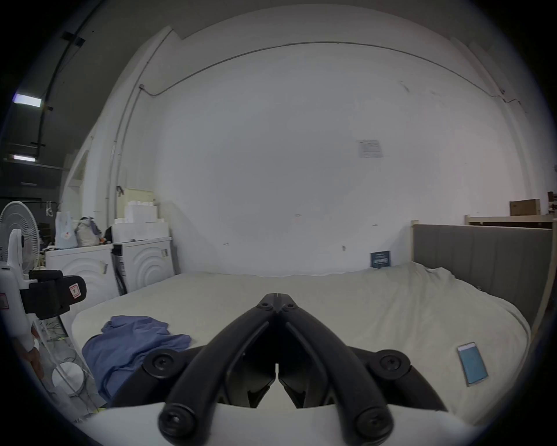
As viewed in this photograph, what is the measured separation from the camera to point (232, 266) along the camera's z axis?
4.518 feet

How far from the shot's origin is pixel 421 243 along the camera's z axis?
34.63 inches

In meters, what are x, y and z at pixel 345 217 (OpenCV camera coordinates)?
(0.511, -0.049, 1.205)

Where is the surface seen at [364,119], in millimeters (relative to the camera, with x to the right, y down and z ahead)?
(765, -924, 1154)

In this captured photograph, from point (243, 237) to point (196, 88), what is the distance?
2.04m

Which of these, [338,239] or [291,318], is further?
[338,239]

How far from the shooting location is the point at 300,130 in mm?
1265

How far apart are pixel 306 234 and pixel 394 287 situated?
2.440ft

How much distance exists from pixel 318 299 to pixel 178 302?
2.435ft

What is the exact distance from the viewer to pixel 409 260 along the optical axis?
1.06 metres

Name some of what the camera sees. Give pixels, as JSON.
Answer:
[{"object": "grey headboard", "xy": [481, 259]}, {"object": "phone", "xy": [472, 363]}]

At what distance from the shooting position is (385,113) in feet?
3.62

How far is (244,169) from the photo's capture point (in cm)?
136.1

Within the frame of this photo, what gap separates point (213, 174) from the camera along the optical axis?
1.43m

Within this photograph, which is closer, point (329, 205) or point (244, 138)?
point (329, 205)

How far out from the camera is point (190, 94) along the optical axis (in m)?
1.51

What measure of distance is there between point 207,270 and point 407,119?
2433 millimetres

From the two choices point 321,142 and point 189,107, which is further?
point 189,107
